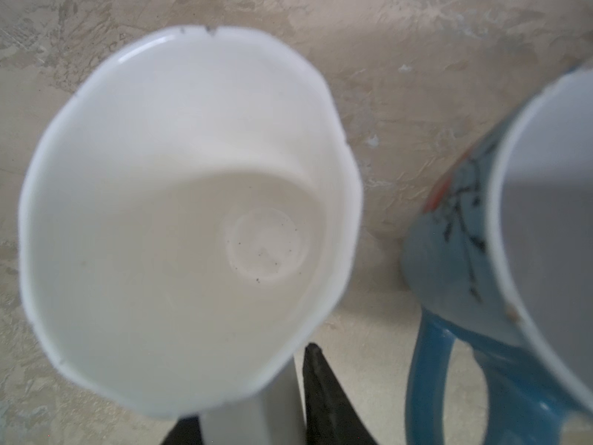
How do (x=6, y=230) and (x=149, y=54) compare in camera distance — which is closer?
(x=149, y=54)

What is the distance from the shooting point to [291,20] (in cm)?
19.8

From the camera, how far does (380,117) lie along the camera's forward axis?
17.8 cm

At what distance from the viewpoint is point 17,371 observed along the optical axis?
162 millimetres

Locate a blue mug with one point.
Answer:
[456,238]

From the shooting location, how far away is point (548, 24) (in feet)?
0.60

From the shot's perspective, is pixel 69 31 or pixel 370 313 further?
pixel 69 31

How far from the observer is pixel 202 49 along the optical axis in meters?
0.06

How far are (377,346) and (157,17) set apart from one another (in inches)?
11.75

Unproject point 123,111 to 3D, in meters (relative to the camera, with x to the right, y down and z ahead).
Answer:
(-0.044, -0.026, 0.059)

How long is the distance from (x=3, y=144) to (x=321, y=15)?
29.7 centimetres

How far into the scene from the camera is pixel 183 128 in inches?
2.66

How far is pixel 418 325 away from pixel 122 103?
17.0 centimetres

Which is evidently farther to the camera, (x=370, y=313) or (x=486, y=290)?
(x=370, y=313)

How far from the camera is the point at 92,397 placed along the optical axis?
15.6cm

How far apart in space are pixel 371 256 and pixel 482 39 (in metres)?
0.16

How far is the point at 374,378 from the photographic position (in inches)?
5.90

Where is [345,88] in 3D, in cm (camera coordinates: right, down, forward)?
(3.4, -9.0, 18.4)
